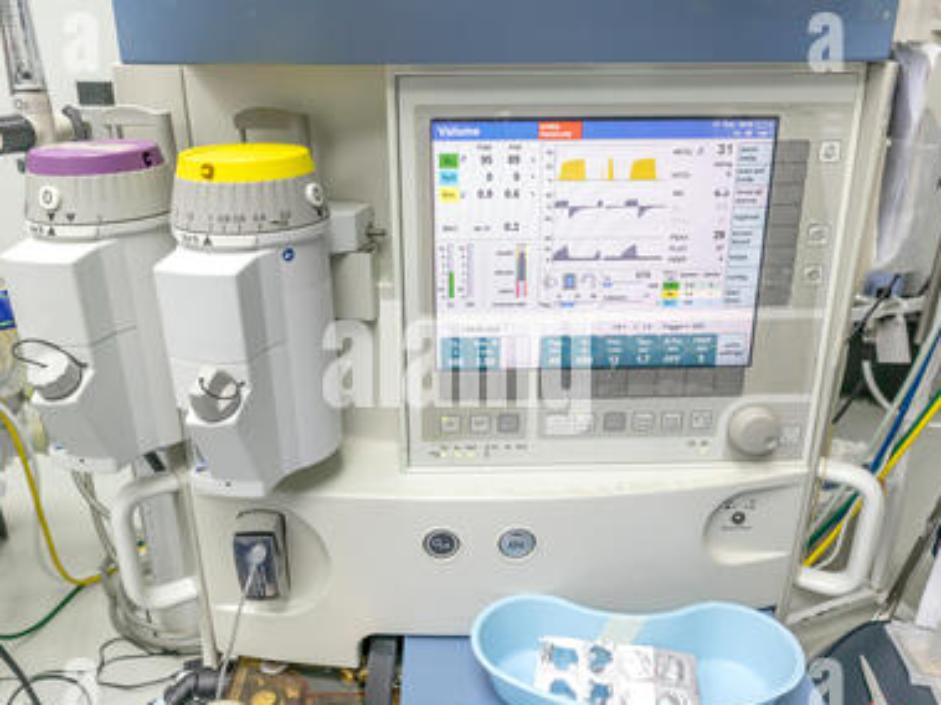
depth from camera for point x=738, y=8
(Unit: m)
0.719 meters
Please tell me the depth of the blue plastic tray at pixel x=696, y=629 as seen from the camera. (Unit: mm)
856 millimeters
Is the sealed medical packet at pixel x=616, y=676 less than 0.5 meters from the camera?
nope
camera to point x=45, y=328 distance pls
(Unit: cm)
74.5 centimeters
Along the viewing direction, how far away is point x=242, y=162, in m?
0.717 meters
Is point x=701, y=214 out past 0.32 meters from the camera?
yep
